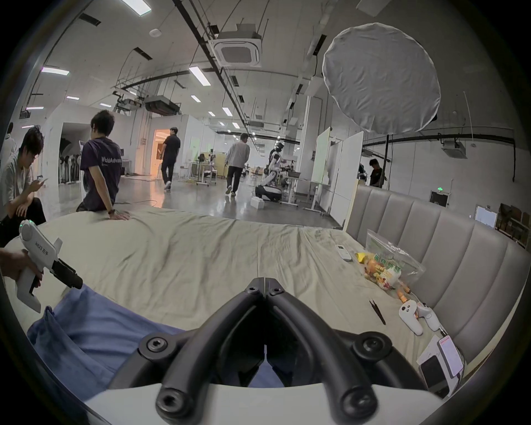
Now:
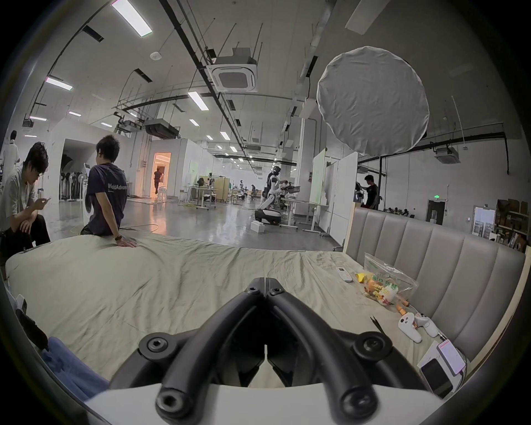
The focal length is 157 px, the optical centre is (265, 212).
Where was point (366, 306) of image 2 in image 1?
[365, 289]
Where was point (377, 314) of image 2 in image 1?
[377, 298]
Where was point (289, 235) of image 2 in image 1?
[288, 212]
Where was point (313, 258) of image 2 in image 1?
[311, 234]
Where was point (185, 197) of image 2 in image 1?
[186, 174]
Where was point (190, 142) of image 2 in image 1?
[191, 119]
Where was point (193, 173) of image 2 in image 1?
[194, 150]
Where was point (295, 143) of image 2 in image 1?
[299, 121]
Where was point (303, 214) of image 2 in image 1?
[304, 192]
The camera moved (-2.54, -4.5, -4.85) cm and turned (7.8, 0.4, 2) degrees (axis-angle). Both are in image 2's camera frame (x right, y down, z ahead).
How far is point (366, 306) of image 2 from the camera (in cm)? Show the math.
Same point in image 1: (365, 289)
Lens distortion: too large to triangulate
Depth: about 45.2 cm
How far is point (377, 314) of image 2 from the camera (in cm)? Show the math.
Same point in image 1: (377, 298)
Lens distortion: too large to triangulate
Depth: about 40.0 cm
